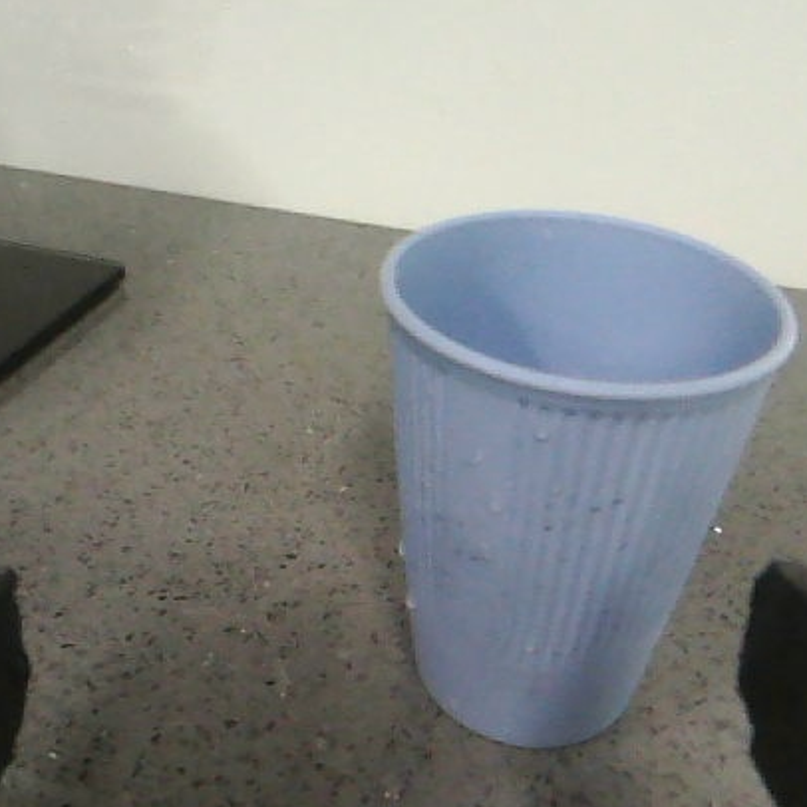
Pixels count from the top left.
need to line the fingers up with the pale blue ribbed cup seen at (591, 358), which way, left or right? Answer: right
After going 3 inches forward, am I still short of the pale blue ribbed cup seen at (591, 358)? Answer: yes
